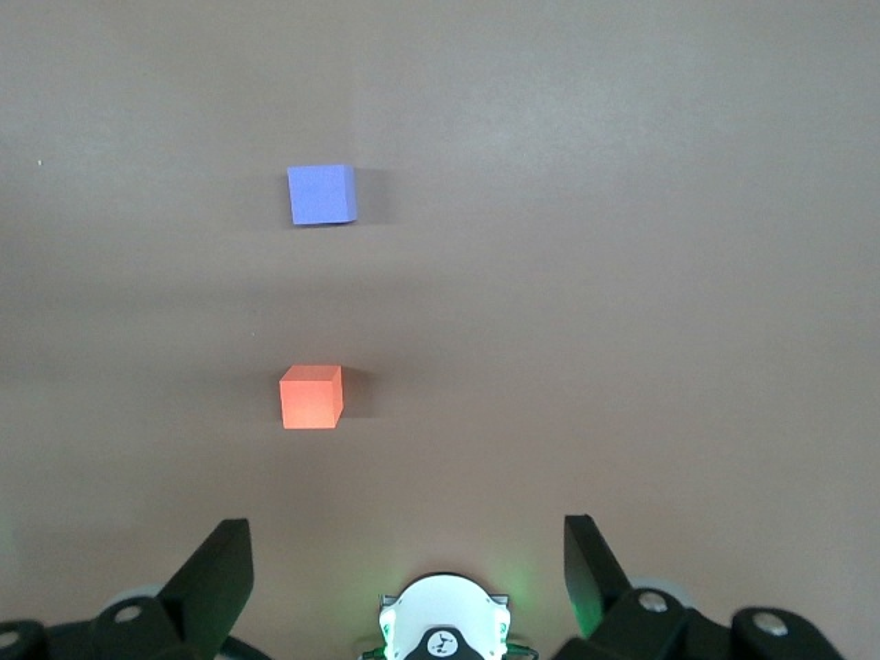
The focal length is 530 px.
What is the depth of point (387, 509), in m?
0.734
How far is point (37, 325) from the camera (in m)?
0.670
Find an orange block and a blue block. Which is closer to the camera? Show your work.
Orange block: pixel (310, 388), depth ≈ 62.8 cm
Blue block: pixel (322, 189), depth ≈ 56.6 cm
Compare the depths: 56.6 < 62.8
Closer: blue block
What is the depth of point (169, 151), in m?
0.613
